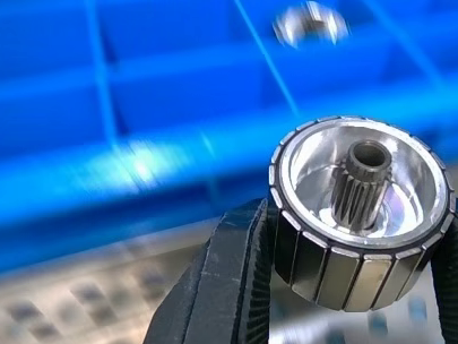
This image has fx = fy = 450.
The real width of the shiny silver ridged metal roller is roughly 3.3 centimeters.
